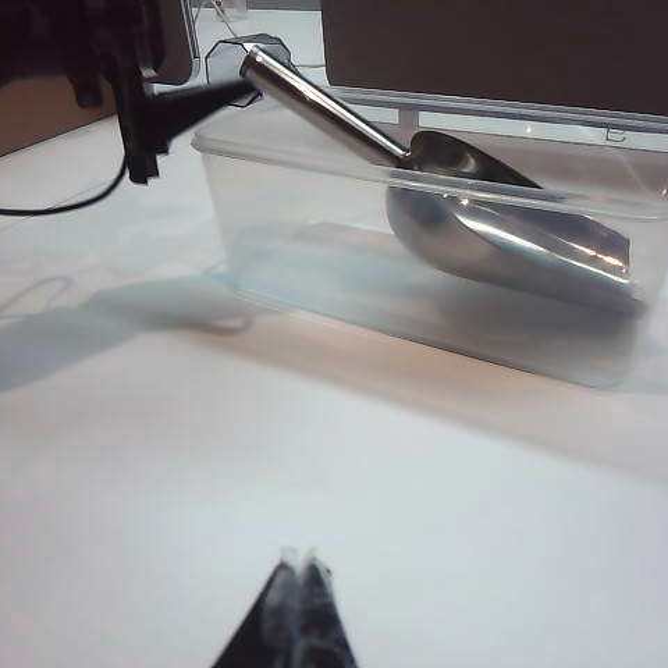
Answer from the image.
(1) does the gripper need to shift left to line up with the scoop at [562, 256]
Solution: no
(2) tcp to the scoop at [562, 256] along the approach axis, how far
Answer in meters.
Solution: 0.223 meters
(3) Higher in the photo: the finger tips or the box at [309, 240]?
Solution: the box at [309, 240]
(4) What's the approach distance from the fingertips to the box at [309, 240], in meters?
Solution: 0.294 meters
